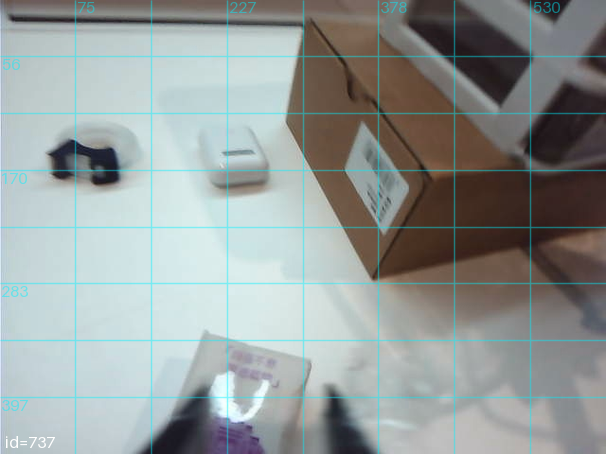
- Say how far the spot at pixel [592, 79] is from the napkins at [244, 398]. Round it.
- ~8 inches
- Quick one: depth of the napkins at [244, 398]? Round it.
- Maybe 7 inches.
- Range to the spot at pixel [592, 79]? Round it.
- Approximately 8 inches.
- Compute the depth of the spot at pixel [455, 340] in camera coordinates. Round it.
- 10 inches.
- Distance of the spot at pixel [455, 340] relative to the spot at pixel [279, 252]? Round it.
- Somewhere around 5 inches.
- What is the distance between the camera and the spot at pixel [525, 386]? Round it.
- I'd estimate 10 inches.
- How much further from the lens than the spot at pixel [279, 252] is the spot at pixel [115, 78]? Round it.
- Approximately 3 inches.
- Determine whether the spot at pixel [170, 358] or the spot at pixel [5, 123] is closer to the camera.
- The spot at pixel [170, 358], I think.
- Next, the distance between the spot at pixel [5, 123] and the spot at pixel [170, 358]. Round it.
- Looks like 8 inches.
